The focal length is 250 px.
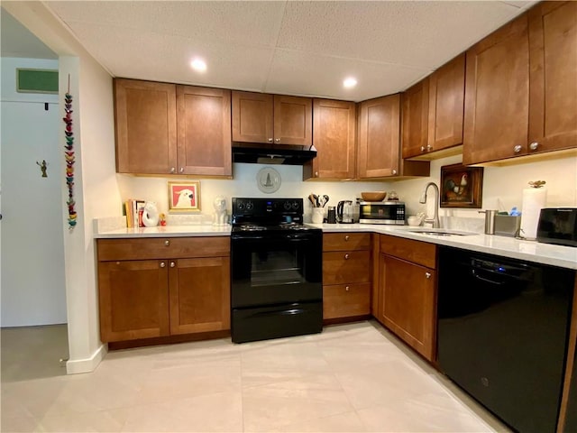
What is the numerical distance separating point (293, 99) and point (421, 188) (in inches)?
63.0

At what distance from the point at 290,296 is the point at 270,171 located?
4.33 ft

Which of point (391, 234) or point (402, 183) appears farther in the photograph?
point (402, 183)

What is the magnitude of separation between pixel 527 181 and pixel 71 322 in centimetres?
324

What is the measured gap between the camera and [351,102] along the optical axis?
2.62 meters

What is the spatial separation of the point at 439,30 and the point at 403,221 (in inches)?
63.7

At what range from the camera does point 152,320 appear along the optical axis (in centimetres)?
193

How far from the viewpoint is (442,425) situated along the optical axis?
1.27 meters

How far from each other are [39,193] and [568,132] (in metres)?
3.75

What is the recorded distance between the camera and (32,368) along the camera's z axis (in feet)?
5.63

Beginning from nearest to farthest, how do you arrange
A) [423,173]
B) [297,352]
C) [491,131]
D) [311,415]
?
[311,415] < [491,131] < [297,352] < [423,173]

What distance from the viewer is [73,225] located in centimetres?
166

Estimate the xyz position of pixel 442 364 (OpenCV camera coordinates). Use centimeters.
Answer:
(99, 95, 160)

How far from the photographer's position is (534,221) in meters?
1.54

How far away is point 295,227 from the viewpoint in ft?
7.32

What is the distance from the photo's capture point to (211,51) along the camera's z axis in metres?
1.74

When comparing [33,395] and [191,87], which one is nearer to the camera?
[33,395]

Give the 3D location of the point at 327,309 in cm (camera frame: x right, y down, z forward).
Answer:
(36, 85, 226)

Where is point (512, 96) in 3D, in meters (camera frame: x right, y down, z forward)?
(1.33, -0.71, 1.48)

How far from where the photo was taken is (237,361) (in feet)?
5.95

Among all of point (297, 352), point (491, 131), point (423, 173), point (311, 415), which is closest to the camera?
point (311, 415)

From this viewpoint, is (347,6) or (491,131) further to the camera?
(491,131)

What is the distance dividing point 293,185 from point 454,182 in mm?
1535
